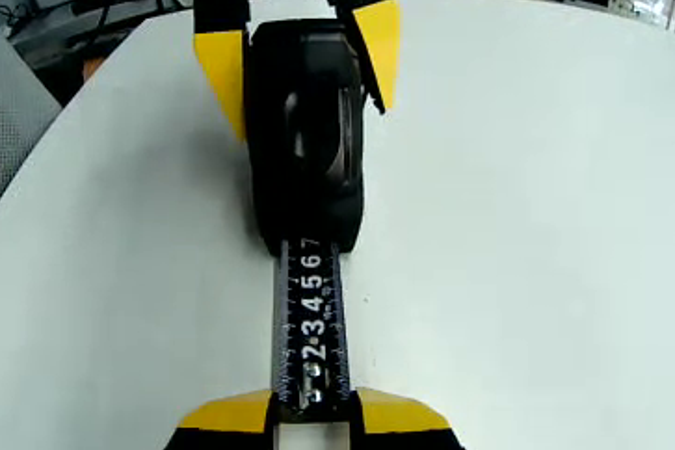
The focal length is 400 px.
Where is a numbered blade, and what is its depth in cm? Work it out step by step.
Position in the image: (311, 326)
Endpoints: (276, 330), (343, 330)
Span in the image = 343 − 276 = 67 px
Real span ≈ 2.3 cm
Depth = focal length × real span / span in the image = 400 × 2.3 / 67 = 13.7 cm
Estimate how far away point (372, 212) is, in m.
0.190
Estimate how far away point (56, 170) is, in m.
0.241
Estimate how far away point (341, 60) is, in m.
0.141
